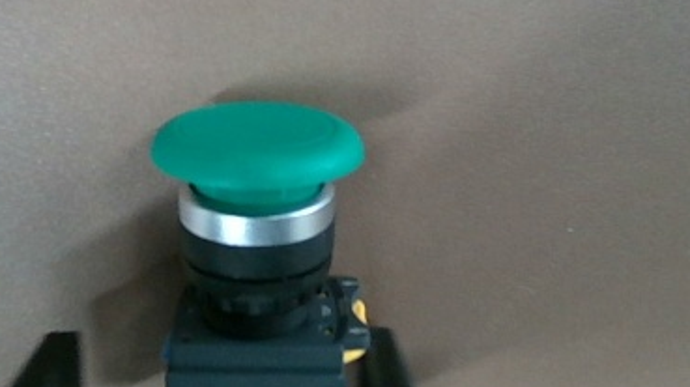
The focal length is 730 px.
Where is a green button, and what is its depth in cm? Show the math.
Position in the image: (257, 157)
Edge pixels: (152, 157), (361, 157)
Size in the image = 361 - 152 = 209 px
True size: about 3.7 cm
Depth = focal length * true size / size in the image = 730 * 3.7 / 209 = 12.9 cm
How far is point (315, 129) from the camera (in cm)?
13.3
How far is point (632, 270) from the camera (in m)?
0.153
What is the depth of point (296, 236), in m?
0.125
